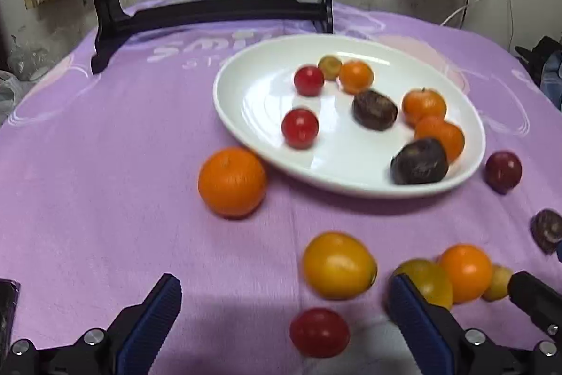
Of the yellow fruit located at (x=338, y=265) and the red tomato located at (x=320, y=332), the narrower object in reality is the red tomato.
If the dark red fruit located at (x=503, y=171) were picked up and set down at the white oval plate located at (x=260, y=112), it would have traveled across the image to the left.
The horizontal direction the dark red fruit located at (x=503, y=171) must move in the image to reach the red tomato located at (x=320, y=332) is left.
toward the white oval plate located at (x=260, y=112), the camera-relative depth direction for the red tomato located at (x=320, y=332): farther
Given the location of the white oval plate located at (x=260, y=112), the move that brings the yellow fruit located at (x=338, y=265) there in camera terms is 5 centimeters to the left, 11 centimeters up and 11 centimeters forward.
